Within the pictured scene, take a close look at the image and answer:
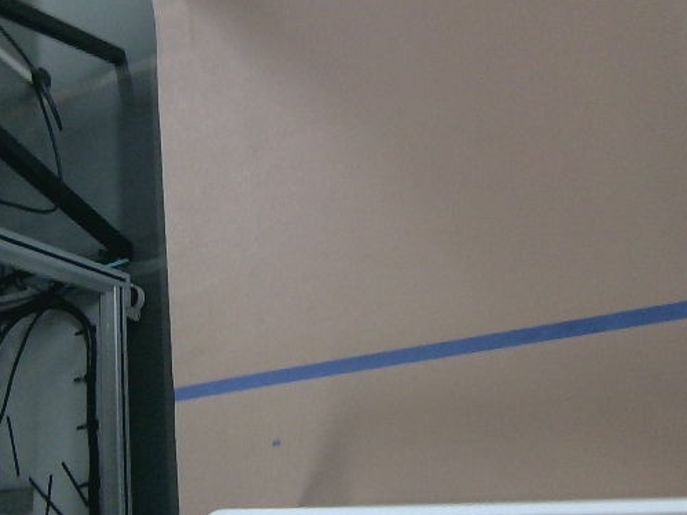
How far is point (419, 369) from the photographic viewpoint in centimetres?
41.5

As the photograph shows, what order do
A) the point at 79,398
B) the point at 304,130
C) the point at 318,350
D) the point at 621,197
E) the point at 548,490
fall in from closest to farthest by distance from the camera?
the point at 548,490, the point at 621,197, the point at 318,350, the point at 304,130, the point at 79,398

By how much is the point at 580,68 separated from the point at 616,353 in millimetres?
188

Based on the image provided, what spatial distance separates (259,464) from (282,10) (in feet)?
1.155

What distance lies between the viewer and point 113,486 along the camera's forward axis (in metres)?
1.271

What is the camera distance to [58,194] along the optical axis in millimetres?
1350

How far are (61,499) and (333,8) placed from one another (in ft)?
3.976

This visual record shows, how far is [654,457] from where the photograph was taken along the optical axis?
361 millimetres

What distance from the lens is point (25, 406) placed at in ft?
4.577

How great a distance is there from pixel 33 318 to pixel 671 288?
139.6cm

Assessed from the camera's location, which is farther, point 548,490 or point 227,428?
point 227,428

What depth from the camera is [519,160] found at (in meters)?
0.427

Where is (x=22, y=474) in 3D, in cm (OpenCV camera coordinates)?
(-69.4, 46.9, 135.4)

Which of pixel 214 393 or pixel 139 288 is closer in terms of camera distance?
pixel 214 393

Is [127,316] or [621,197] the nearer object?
[621,197]

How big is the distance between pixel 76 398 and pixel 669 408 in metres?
1.267

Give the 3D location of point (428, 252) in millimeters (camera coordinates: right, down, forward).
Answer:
(57, -3, 432)

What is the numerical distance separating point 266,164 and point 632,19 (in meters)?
0.270

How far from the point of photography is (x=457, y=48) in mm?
461

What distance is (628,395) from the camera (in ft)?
1.224

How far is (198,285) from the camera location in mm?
483

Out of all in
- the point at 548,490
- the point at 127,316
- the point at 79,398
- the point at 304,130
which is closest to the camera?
the point at 548,490

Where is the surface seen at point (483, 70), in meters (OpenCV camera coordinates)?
(0.098, -0.130, 0.451)
